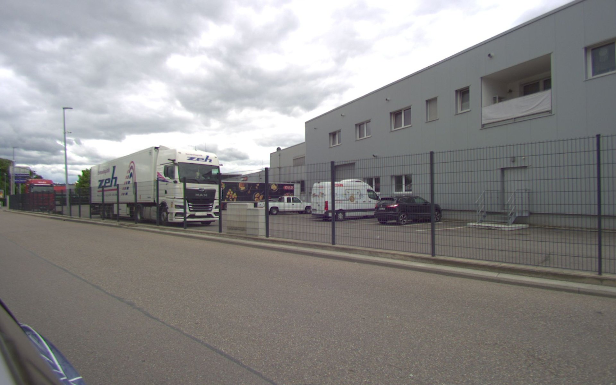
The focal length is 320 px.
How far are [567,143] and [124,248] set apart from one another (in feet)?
59.4

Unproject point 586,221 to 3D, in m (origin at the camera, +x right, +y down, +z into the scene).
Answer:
(12.01, 1.26, 13.58)

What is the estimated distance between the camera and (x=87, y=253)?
9407 mm

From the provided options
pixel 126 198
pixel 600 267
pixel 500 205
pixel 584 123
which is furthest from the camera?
pixel 126 198

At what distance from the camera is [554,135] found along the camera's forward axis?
1450 centimetres

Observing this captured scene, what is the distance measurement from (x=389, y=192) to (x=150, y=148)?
16.3m

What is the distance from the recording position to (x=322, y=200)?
68.4 feet

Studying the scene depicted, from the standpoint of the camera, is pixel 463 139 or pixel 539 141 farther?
pixel 463 139

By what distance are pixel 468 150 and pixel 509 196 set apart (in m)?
3.31

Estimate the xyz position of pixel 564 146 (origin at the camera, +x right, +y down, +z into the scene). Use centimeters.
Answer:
(1155, -194, 1414)

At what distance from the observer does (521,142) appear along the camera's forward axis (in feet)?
51.5

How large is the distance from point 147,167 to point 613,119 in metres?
21.2

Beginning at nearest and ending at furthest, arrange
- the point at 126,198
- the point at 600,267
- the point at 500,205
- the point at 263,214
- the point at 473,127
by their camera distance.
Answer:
the point at 600,267 < the point at 263,214 < the point at 500,205 < the point at 473,127 < the point at 126,198

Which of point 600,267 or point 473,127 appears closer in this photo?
point 600,267

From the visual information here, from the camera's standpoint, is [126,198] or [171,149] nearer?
[171,149]

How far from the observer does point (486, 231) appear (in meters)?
14.0

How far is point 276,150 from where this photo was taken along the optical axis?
6129 centimetres

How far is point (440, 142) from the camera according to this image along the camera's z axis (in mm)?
19859

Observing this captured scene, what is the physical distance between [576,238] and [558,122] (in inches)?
244

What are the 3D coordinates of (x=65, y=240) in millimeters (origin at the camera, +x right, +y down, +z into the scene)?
(-9538, 1901, 12846)

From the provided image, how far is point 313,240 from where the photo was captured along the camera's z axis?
10129 millimetres

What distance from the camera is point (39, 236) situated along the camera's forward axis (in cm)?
1443

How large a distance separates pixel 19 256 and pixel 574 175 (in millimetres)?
20566
